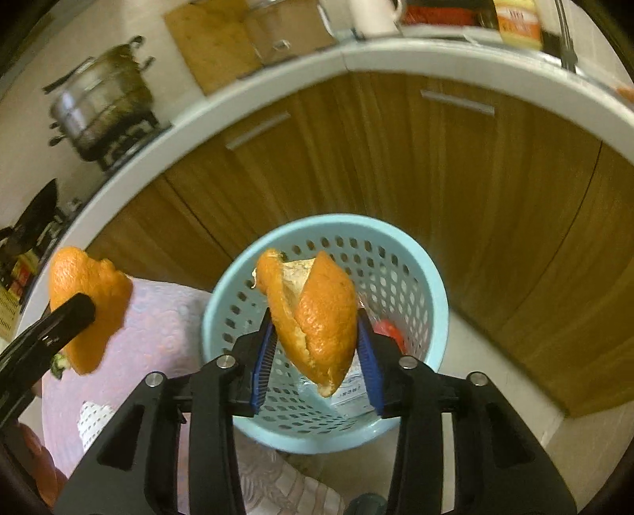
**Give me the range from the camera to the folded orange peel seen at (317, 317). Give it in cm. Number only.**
8.8

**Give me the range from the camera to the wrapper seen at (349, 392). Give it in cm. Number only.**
27.4

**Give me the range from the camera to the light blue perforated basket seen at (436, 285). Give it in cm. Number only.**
20.4

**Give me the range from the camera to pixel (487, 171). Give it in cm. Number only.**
32.9

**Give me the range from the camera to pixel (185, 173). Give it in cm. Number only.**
38.8

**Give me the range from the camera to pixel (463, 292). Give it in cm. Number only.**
62.5

